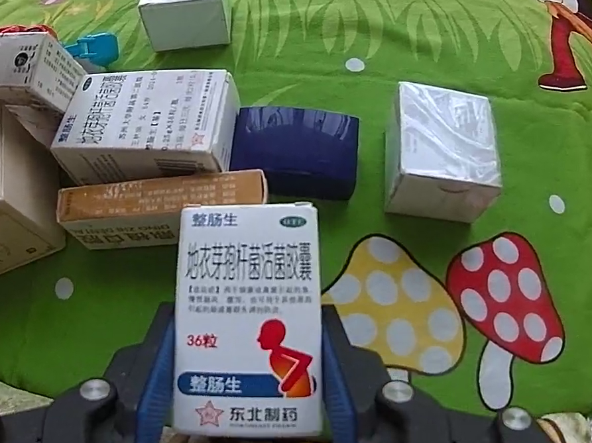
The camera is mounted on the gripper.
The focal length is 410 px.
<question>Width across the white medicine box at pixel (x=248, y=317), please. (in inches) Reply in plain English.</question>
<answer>The breadth of the white medicine box at pixel (x=248, y=317) is about 1.6 in.</answer>
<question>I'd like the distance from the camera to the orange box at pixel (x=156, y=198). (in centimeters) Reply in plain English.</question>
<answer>The range from the camera to the orange box at pixel (x=156, y=198) is 14.1 cm.</answer>
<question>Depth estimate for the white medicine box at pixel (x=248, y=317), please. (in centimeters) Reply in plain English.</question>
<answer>The camera sees the white medicine box at pixel (x=248, y=317) at a depth of 10.8 cm.</answer>
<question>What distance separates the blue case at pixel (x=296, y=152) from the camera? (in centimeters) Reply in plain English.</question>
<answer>The blue case at pixel (x=296, y=152) sits 15.1 cm from the camera.</answer>
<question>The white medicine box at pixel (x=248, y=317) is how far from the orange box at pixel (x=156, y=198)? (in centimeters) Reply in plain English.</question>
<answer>The distance from the orange box at pixel (x=156, y=198) to the white medicine box at pixel (x=248, y=317) is 5.6 cm.</answer>
